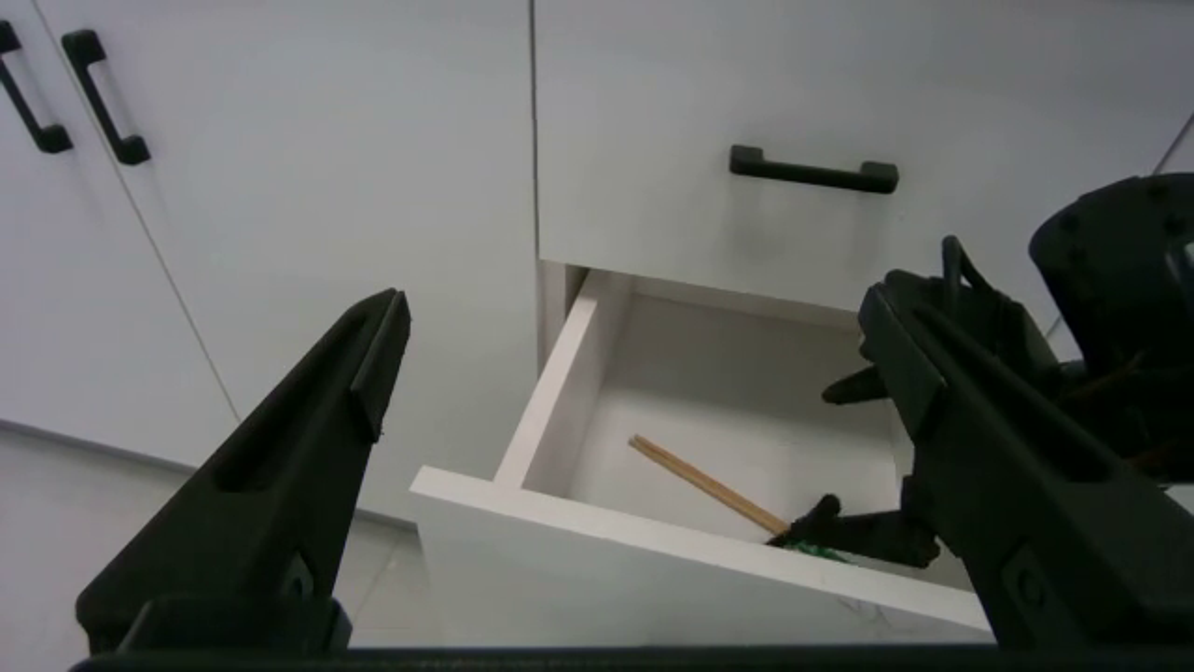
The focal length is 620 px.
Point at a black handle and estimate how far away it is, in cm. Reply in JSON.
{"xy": [877, 178], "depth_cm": 37.1}
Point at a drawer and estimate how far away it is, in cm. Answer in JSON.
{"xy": [1017, 99], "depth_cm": 34.6}
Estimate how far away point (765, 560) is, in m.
0.304
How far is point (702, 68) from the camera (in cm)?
37.1
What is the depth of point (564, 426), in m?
0.472
